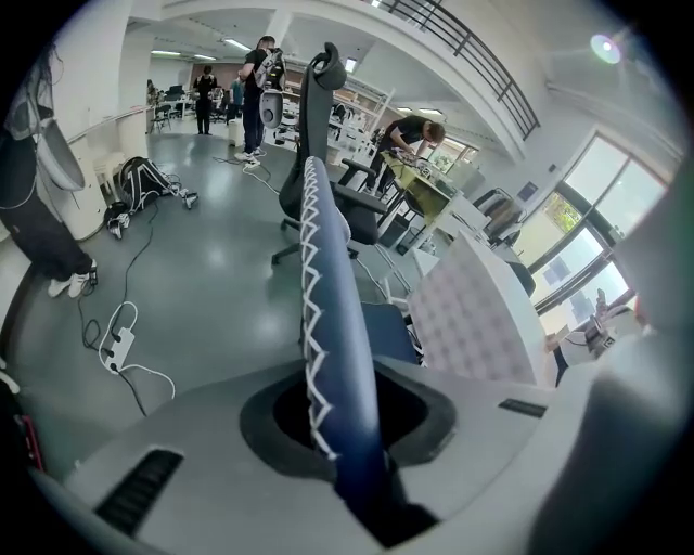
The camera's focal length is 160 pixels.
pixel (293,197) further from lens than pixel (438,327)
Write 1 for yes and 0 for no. 1
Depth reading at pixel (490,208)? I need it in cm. Roughly 274.6 cm
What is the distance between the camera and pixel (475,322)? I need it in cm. Roughly 44.3 cm
